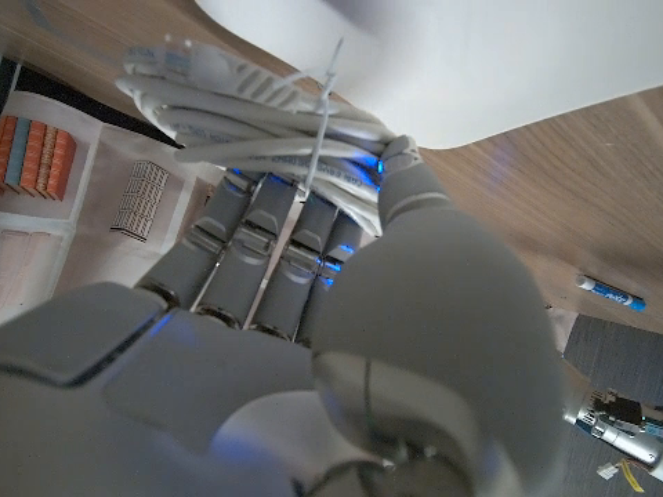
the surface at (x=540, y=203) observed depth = 32.3 cm
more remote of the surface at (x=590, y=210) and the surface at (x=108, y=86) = The surface at (x=108, y=86)
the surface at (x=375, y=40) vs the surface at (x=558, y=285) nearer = The surface at (x=375, y=40)
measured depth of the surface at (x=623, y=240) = 33.9 cm
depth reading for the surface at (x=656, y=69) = 12.8 cm
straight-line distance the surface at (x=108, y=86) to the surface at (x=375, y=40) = 47.6 cm
